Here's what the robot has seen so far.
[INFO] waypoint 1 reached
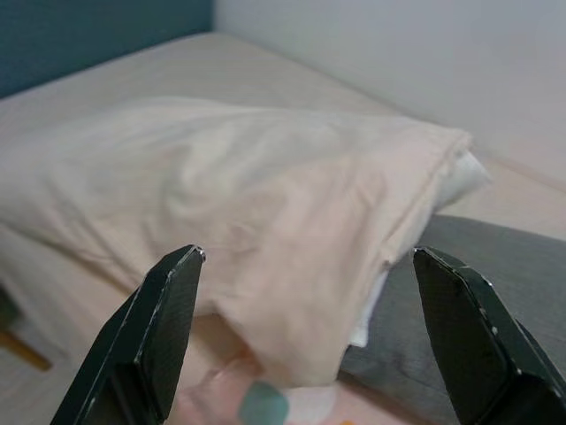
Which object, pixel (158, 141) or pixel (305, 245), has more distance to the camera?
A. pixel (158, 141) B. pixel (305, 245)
A
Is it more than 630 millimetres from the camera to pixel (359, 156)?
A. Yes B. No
B
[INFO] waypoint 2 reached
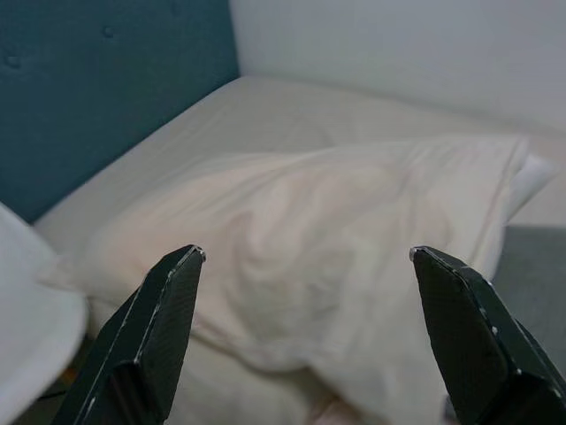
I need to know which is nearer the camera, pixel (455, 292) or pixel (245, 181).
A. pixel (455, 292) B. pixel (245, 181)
A
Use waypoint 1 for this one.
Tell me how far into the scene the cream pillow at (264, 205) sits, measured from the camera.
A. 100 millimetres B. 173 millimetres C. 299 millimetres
C
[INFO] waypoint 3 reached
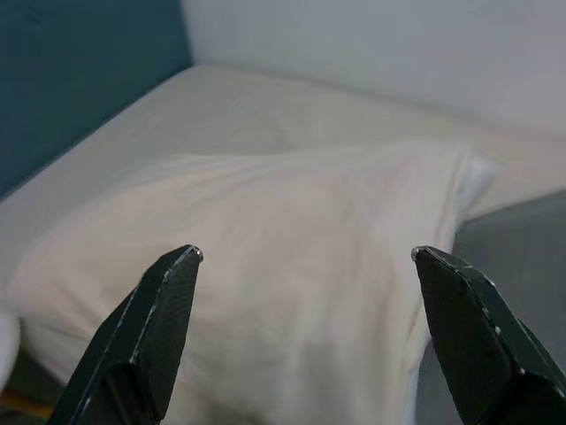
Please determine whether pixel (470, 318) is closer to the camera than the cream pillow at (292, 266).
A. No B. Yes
B
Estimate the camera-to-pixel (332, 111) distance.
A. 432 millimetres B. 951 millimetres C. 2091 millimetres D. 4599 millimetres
B
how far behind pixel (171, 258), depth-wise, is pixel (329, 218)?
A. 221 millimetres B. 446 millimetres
A
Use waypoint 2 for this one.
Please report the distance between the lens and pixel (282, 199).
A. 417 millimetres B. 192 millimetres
A
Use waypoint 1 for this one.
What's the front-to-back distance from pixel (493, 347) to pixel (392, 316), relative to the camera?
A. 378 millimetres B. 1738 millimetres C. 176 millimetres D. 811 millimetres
C
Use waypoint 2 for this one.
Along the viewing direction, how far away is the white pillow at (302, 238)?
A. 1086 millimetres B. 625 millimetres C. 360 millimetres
C
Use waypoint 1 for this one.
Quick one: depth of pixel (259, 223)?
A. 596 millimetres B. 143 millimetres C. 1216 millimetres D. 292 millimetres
D
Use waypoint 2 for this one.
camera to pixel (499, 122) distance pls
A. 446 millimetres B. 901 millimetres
B
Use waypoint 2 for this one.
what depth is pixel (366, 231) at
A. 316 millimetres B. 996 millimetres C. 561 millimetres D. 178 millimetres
A
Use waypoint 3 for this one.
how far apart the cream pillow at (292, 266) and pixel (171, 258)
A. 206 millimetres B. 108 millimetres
A
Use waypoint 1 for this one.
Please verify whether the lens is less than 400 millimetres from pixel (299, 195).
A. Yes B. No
A
